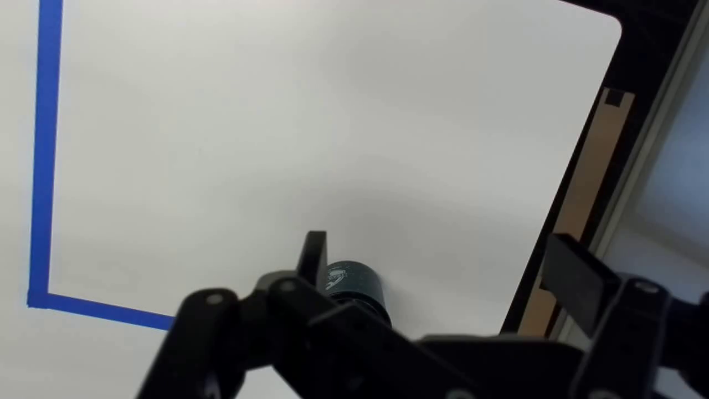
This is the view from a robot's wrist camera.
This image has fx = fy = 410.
Between the cup @ (356, 283) and the spot at (181, 379), which is at greater depth?

The cup @ (356, 283)

Give an estimate of the distance between the cup @ (356, 283) and the spot at (181, 379).

Approx. 397 mm

Which is further off, the spot at (177, 225) or the spot at (589, 353)?

The spot at (177, 225)

